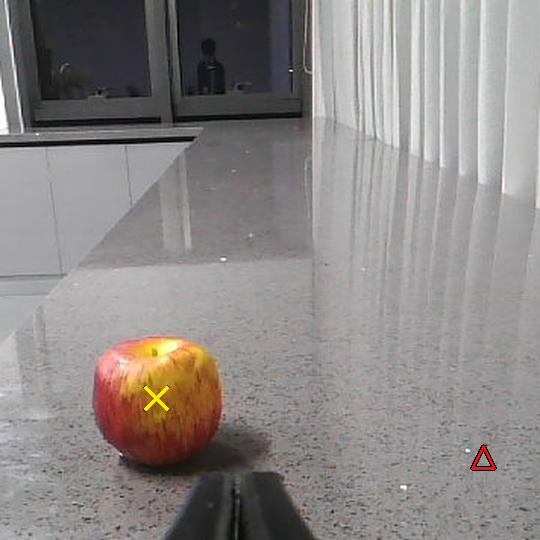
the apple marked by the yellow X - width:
7.0 centimetres.
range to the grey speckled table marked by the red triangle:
41.4 centimetres.
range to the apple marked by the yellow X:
39.2 centimetres.
